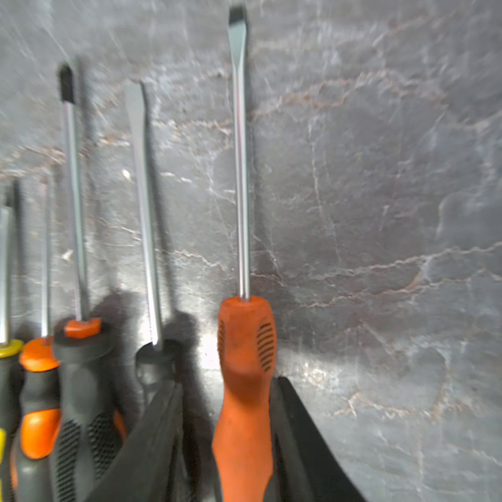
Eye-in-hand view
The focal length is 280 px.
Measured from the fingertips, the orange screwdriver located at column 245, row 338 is 2 cm away.
